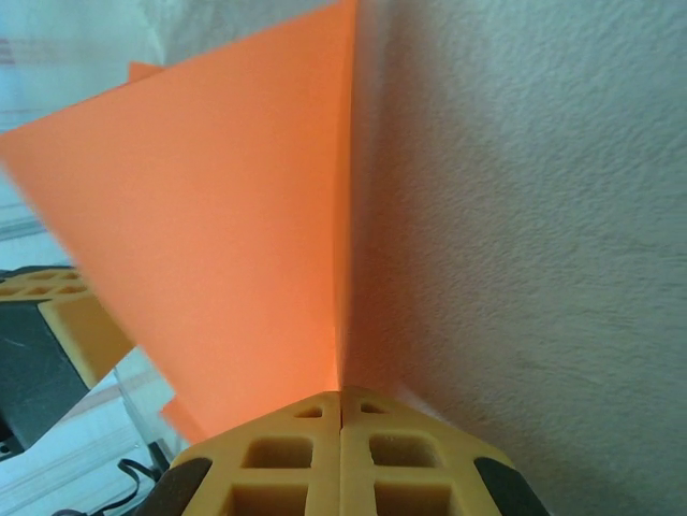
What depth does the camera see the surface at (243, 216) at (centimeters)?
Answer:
Depth: 10.9 centimetres.
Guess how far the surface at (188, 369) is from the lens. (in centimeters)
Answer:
14.4 centimetres, roughly.
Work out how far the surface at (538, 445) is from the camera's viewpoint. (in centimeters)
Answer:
The depth is 7.6 centimetres.
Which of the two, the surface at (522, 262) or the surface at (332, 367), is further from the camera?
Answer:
The farther one is the surface at (332, 367).
